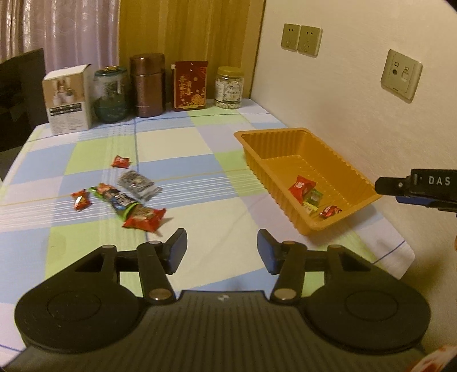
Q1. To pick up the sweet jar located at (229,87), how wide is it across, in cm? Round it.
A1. It measures about 10cm.

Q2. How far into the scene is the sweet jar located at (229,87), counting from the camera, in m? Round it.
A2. 0.67m or so.

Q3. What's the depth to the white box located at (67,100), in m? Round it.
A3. The depth is 0.45m.

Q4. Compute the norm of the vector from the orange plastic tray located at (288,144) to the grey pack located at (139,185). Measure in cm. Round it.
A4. My estimate is 35cm.

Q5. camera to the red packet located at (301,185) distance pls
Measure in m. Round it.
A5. Around 0.38m.

